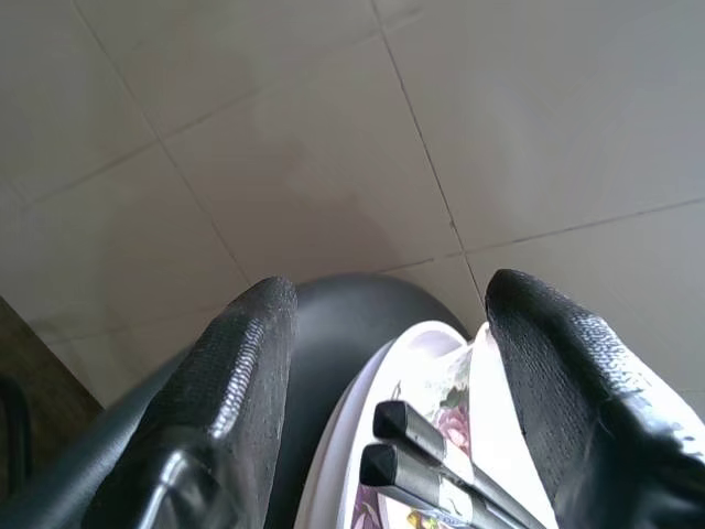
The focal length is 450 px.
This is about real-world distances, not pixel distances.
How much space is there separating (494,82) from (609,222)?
14.2 centimetres

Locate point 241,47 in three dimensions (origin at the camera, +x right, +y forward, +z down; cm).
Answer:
(-9.0, 35.4, -16.7)

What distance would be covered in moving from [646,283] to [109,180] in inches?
20.76

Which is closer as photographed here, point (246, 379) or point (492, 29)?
point (246, 379)

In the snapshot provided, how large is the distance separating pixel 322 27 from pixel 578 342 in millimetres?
324

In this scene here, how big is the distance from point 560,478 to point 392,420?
7.2 cm

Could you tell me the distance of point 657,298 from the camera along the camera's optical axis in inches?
14.44

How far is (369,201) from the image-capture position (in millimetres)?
397

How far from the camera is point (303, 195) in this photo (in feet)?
1.363

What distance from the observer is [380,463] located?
0.416ft

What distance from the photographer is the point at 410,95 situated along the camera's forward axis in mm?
336

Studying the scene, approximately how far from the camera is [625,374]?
0.061 m

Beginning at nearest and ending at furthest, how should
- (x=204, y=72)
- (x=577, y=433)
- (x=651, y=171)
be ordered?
(x=577, y=433) → (x=651, y=171) → (x=204, y=72)

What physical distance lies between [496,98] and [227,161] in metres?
0.245

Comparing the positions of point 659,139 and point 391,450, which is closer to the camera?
point 391,450

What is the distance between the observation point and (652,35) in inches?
10.79

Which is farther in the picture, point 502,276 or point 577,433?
point 502,276

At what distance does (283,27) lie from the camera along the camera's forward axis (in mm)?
336

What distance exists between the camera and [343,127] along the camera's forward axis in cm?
36.7

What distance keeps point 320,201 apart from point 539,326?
0.349m

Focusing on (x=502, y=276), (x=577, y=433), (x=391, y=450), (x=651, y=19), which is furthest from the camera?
(x=651, y=19)

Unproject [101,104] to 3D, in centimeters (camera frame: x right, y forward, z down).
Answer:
(-24.4, 42.7, -14.8)

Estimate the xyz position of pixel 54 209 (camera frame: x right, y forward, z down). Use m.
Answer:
(-0.362, 0.534, -0.058)
